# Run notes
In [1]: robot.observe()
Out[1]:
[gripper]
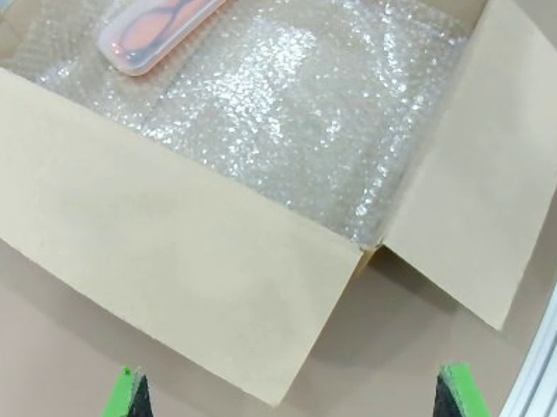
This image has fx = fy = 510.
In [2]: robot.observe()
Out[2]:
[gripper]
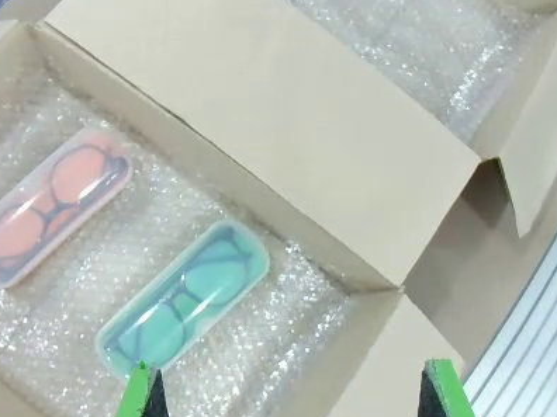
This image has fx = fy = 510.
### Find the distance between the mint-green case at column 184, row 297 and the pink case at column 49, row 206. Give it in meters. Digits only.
0.150

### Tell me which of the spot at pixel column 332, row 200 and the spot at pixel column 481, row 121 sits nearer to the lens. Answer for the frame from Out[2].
spot at pixel column 332, row 200

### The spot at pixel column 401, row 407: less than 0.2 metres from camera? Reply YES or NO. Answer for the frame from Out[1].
NO.

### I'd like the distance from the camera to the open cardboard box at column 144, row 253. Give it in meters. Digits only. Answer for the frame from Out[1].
0.342

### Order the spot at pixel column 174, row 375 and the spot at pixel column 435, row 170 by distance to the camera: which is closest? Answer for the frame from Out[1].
spot at pixel column 435, row 170

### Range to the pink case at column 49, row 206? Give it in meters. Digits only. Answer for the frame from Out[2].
0.420

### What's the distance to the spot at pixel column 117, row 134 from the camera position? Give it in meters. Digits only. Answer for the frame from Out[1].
0.337

